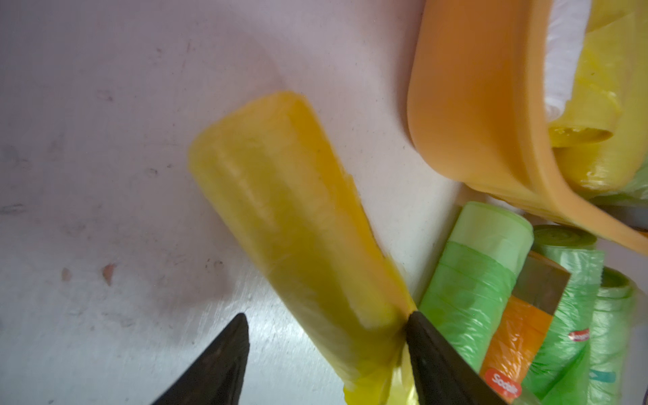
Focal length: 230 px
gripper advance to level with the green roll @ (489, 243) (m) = 0.05
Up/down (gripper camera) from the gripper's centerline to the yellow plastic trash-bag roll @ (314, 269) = up
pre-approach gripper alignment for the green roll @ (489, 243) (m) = right: 0.10, up: 0.01
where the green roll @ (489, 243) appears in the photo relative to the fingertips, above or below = above
